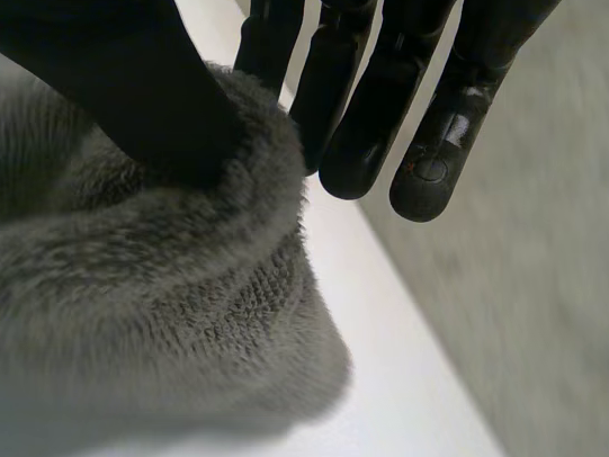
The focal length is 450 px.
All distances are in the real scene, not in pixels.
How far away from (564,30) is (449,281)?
1.168 feet

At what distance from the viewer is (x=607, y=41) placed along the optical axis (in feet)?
1.789

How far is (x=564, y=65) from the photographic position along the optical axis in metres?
0.565

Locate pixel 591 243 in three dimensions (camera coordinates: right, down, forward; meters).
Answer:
(0.347, 0.018, 0.552)

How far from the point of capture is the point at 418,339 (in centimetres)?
58.7

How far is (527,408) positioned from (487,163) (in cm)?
31.8

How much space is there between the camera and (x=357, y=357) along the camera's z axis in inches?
17.38

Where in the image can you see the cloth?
[130,279]

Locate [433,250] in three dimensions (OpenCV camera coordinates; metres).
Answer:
(0.182, 0.031, 0.636)

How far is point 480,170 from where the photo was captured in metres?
0.610

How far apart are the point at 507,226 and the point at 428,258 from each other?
11.1 cm

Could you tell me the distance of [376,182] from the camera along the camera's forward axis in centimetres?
67.8

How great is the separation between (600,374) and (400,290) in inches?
9.78

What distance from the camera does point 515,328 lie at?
58.9 cm

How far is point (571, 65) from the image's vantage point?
56.2 cm
